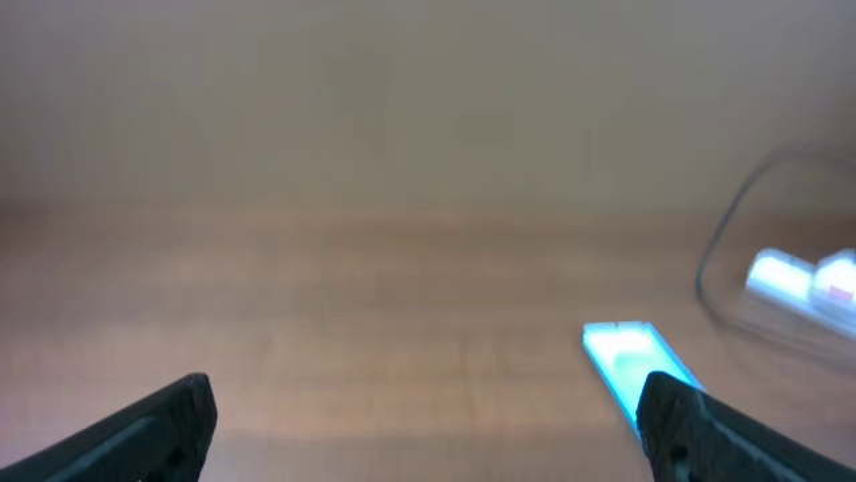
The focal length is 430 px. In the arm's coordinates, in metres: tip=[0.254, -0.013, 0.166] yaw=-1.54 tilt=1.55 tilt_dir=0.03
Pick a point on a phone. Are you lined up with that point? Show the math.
Phone: at (629, 350)
Going straight down, the gripper lands: below the picture
Gap right in the picture ≈ 0.192 m
Gap up in the picture ≈ 0.230 m
Picture right, in the arm's axes = (cos(yaw), sin(yaw)) = (cos(-1.54), sin(-1.54)) = (0.031, -1.000)
Picture up, in the arm's axes = (-sin(yaw), cos(yaw)) = (1.000, 0.031)
Move = gap right * picture right + gap up * picture up = 0.192 * (0.031, -1.000) + 0.230 * (1.000, 0.031) = (0.236, -0.185) m
Goal = tip + move = (0.254, -0.013) + (0.236, -0.185) = (0.490, -0.198) m
Length of the move = sqrt(0.236^2 + (-0.185)^2) = 0.300 m
Lined up (within 0.02 m)? 0.300 >= 0.02, so no
